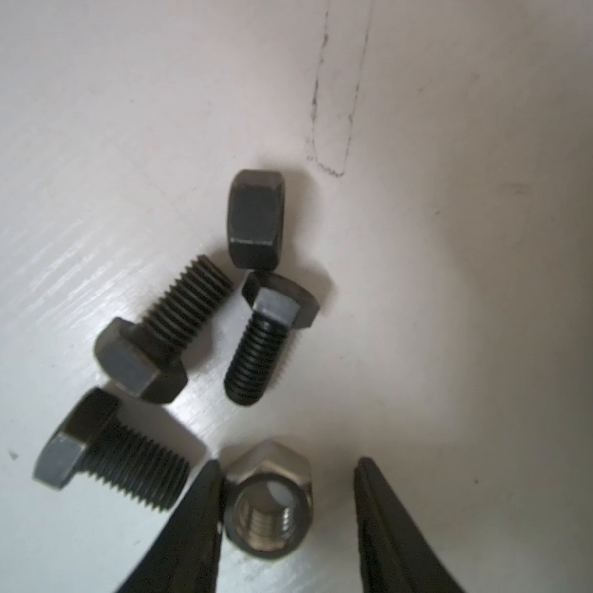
what's the in-plane offset to the silver nut at (269, 505) from the tool tip's line
Use mm. A rough figure will do. Leave out the unit. Use signs: + is left and down.
Answer: (4, 5)
What distance separates the silver nut at (269, 505) from the camera? Use mm. A rough figure will do. Leave out the unit.
Answer: 95
